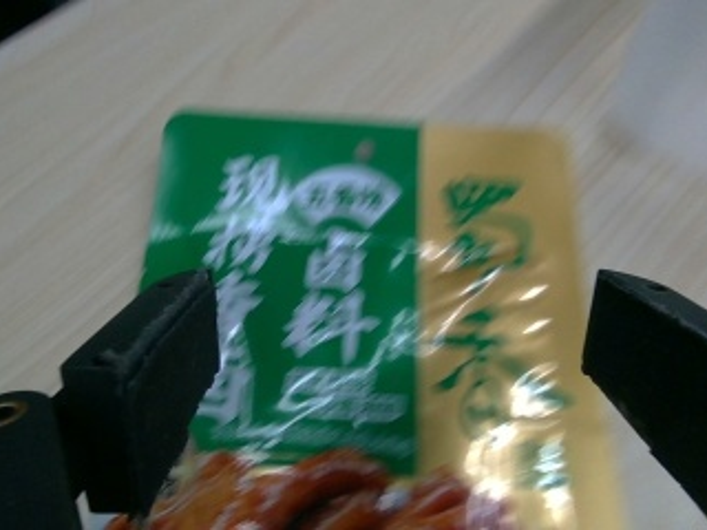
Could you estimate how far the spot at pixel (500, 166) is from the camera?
I'd say 0.188m.
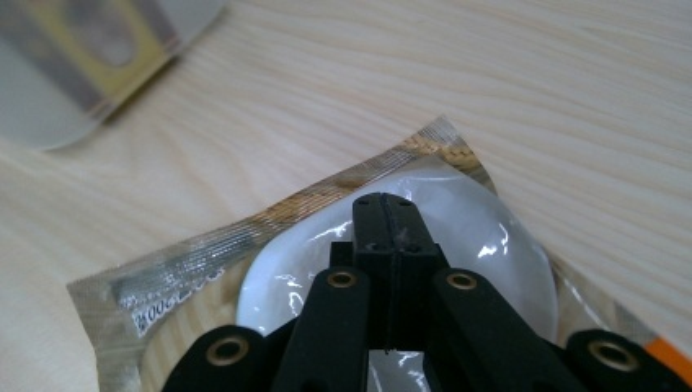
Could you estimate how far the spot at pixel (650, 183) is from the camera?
I'd say 0.145m.
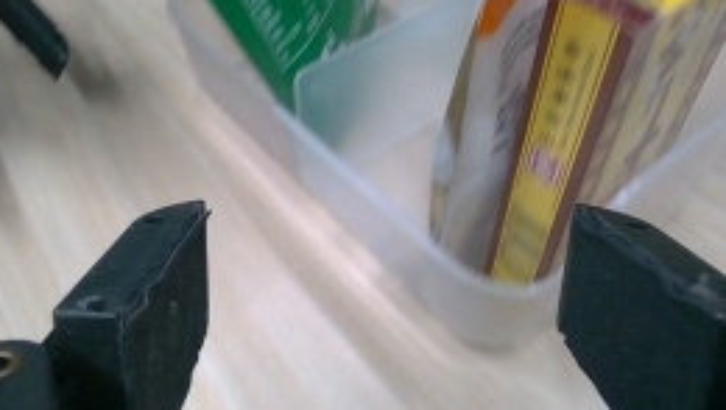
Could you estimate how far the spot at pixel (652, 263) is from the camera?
I'd say 0.080m.
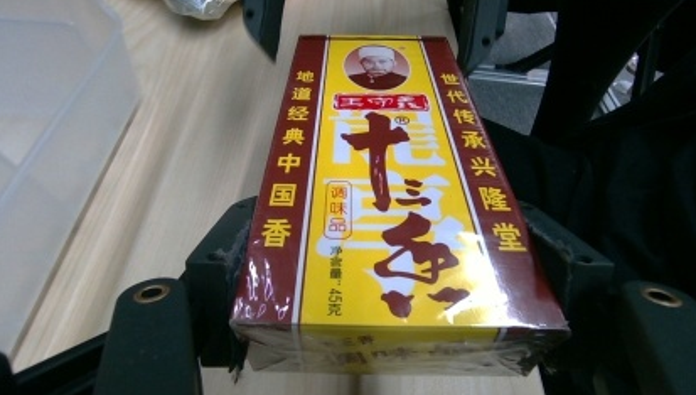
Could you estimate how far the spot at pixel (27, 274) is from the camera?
I'd say 0.143m.
